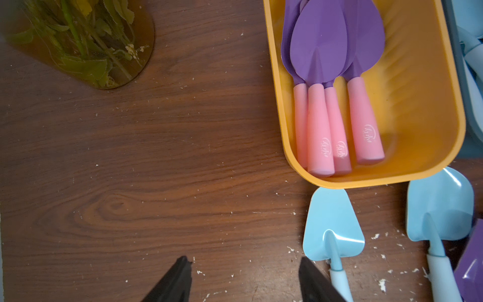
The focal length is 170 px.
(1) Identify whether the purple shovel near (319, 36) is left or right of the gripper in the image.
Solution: Right.
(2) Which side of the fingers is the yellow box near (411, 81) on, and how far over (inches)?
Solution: 7.6 in right.
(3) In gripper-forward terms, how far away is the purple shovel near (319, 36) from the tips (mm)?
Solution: Approximately 177 mm.
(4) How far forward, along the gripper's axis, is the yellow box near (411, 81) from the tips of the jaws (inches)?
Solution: Approximately 5.7 in.
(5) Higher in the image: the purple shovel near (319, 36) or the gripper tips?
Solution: The purple shovel near (319, 36).
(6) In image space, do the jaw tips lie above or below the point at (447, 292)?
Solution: Above.
